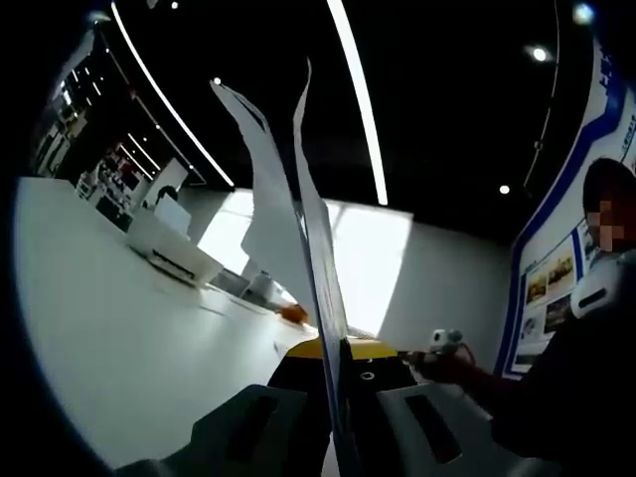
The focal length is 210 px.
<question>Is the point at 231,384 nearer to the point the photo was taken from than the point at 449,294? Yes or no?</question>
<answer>yes</answer>
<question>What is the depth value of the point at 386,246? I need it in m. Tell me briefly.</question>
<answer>Depth: 2.8 m.</answer>
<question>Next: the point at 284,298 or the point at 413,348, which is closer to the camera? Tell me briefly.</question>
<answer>Looks like the point at 413,348.</answer>
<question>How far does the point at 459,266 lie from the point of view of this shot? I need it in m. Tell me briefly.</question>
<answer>Around 2.3 m.</answer>
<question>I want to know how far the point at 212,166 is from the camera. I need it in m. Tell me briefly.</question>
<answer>Roughly 4.3 m.</answer>
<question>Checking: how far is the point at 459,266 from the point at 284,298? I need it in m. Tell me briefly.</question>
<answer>Roughly 2.3 m.</answer>
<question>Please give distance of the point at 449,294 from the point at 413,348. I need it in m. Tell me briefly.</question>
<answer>0.8 m</answer>
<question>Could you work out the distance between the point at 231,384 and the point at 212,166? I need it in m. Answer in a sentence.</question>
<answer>I'd say 5.4 m.</answer>
